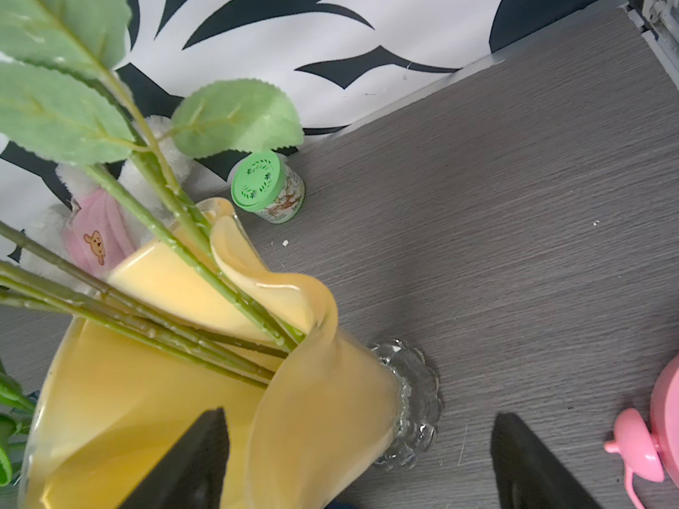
Question: Suppose someone pokes the yellow vase so it slides left in the picture; does it go toward the centre or away from the centre of the frame?
A: toward the centre B: away from the centre
Answer: B

Question: If this photo were turned upside down, which would then appear higher in it: the yellow vase or the green-lidded jar?
A: the green-lidded jar B: the yellow vase
Answer: B

Question: If depth is the z coordinate along the optical axis, pointing away from the lens, is the depth of the green-lidded jar lower than that of the yellow vase?
A: no B: yes
Answer: A

Question: Pushing the yellow vase rightward: does that bring it nearer the image centre?
A: no B: yes
Answer: B

Question: If this scene were split into depth-ordered layers for compositing, would the layer for the yellow vase sit below the layer for the green-lidded jar?
A: yes B: no
Answer: B

Question: If the photo is revealed on screen with an upward wipe, which of the green-lidded jar or the yellow vase shows up first?
A: the green-lidded jar B: the yellow vase
Answer: B

